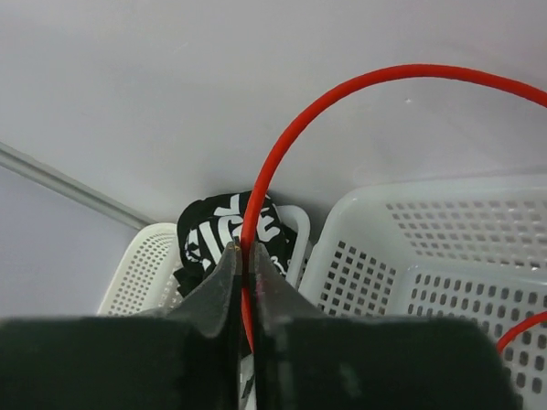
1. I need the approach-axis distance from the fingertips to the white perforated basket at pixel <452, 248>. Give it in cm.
9.2cm
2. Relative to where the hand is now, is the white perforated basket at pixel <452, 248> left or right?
Right
